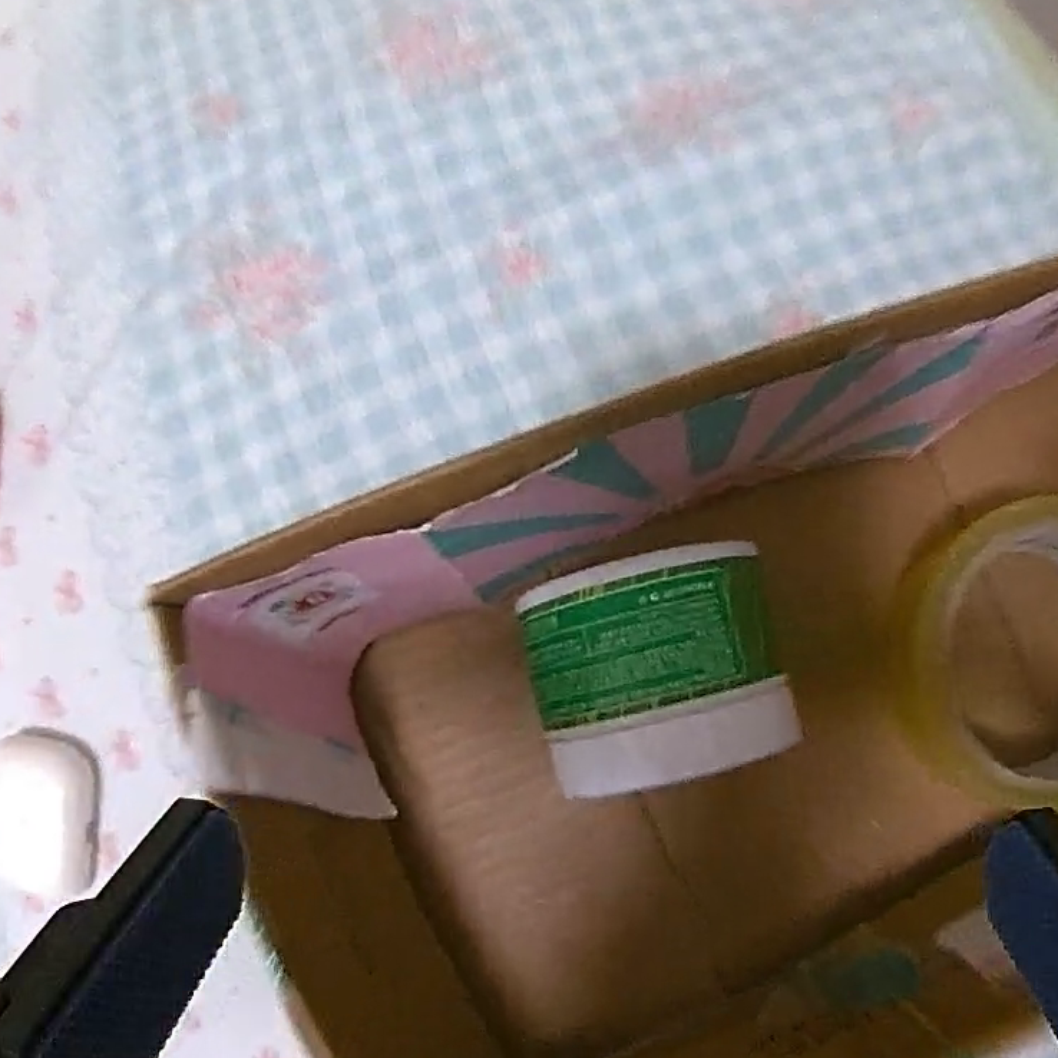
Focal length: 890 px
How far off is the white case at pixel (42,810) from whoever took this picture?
about 21.7 cm
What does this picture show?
A gripper's view of a cardboard box holding a green-labelled white container and a yellowish ring like a roll of tape, set on a floral, checked covering.
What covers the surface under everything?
A blue-and-white checked cloth with pink flowers
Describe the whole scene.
An open cardboard box with pink and teal printed paper along its inner side sits on a floral, checked covering. Inside it, a white container with a green label and a yellowish ring like a roll of tape rest on brown cardboard. A rounded white object lies outside the box at the left, and two dark gripper fingers show at the bottom corners.
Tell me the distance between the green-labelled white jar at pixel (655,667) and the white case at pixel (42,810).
about 19.2 cm
